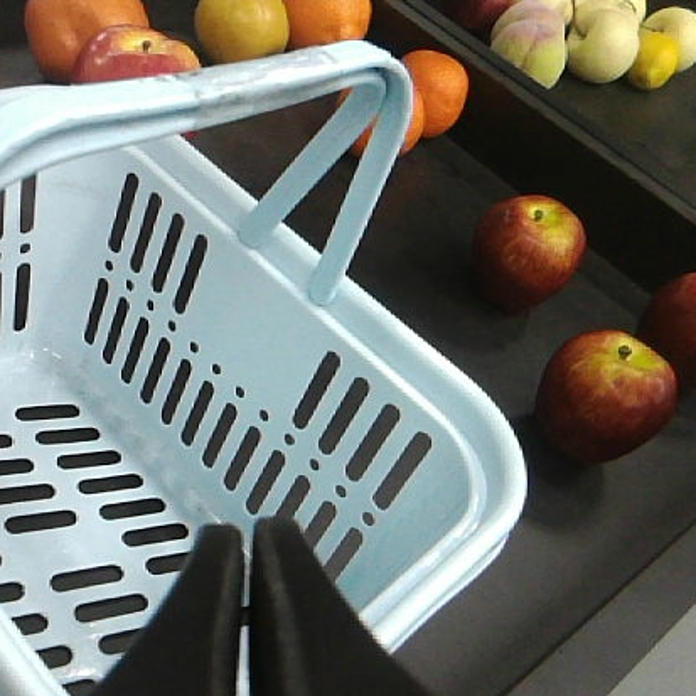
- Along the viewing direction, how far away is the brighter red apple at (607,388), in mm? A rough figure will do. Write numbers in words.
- Four hundred eighty-seven millimetres
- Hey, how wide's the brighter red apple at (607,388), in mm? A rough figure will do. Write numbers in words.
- Eighty-two millimetres
